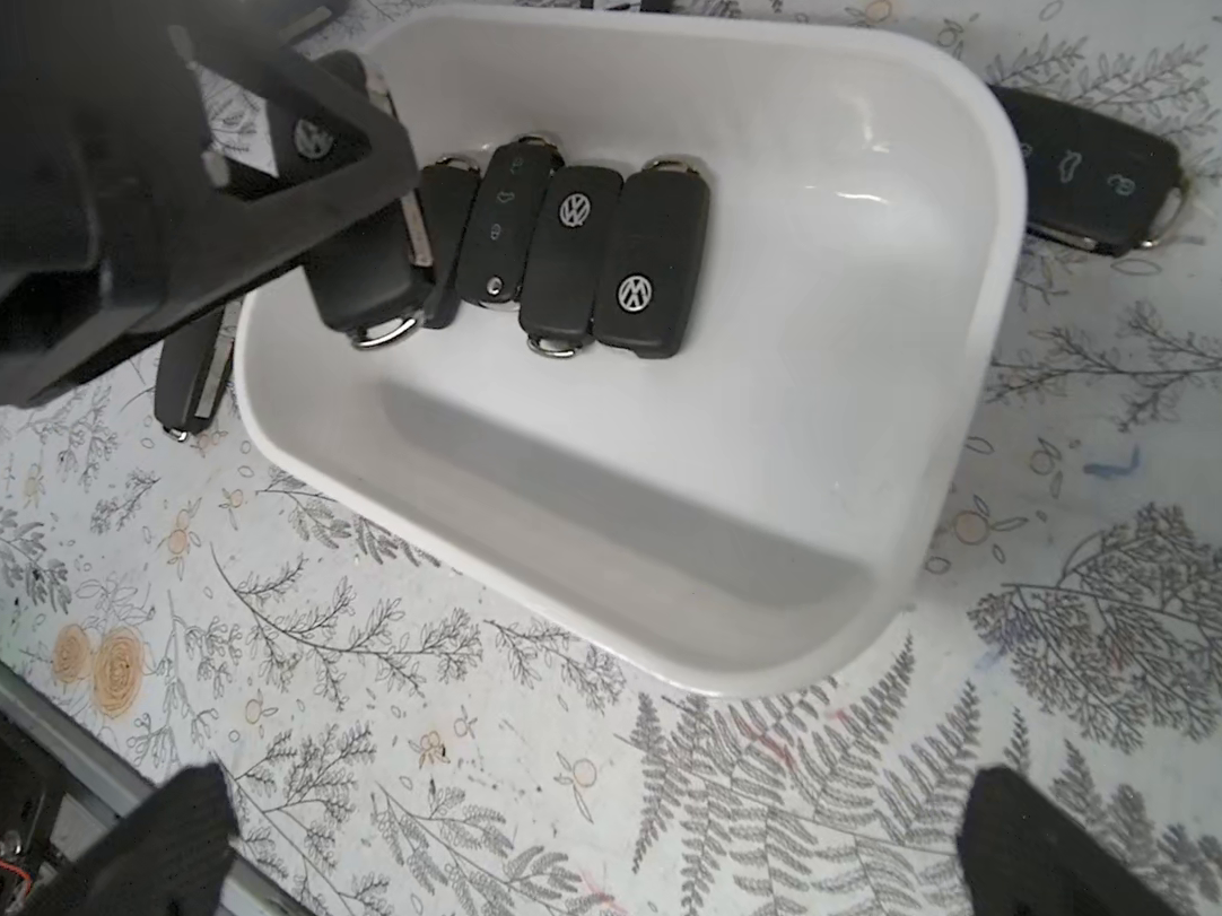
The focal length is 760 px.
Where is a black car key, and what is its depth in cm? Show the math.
Position in the image: (660, 224)
Opposite edges: (632, 352), (673, 161)
Span in the image = sqrt((673 - 632)^2 + (352 - 161)^2) = 195 px
Actual span ≈ 6.7 cm
Distance from the camera = focal length * actual span / span in the image = 760 * 6.7 / 195 = 26.1 cm
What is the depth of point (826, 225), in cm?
25.8
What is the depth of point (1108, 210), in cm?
20.9
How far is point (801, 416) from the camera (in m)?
0.247
